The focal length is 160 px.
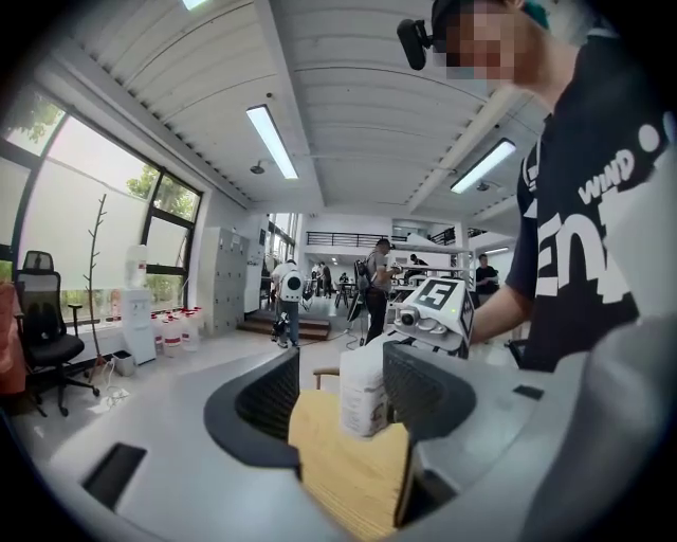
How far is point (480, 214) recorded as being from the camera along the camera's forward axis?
3136mm

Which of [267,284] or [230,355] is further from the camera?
[267,284]

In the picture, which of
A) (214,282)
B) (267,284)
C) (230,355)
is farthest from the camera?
(267,284)

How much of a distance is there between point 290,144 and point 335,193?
57.81 inches

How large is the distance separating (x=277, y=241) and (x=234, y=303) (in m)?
2.454

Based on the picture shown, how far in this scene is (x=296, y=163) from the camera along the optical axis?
2221mm

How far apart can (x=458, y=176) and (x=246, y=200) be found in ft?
14.333

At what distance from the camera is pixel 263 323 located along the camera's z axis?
2904 millimetres

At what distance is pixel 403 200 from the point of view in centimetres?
319.9

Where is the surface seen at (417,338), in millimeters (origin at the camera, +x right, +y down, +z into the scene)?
(102, 94, 193)

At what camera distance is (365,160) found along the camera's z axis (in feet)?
6.938

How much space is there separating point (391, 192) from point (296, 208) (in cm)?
212.4

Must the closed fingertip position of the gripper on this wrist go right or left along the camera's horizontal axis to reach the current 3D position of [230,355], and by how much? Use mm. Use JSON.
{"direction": "left", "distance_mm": 1505}

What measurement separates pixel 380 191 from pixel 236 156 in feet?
8.626

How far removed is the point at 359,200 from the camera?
133.95 inches

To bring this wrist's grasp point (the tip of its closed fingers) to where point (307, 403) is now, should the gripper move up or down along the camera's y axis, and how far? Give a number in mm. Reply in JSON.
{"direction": "down", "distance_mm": 360}

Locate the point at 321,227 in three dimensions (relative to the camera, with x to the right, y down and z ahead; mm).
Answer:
(-613, -1267, 4686)

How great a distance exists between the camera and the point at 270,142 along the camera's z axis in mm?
1377

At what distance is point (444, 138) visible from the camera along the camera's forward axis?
144.1 cm

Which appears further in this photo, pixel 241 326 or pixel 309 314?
pixel 309 314

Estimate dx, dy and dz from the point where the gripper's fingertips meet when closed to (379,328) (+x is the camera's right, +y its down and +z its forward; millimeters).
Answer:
(527, 793, 2032)

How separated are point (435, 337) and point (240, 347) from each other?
8.740ft

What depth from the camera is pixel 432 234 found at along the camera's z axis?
466.1 cm

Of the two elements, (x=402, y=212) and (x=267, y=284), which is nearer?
(x=402, y=212)

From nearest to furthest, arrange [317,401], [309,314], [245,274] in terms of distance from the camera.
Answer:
[317,401] < [245,274] < [309,314]

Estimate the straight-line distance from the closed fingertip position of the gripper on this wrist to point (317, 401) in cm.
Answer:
48.0

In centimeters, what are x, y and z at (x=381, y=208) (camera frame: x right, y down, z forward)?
(91.9, -140.7, 347.8)
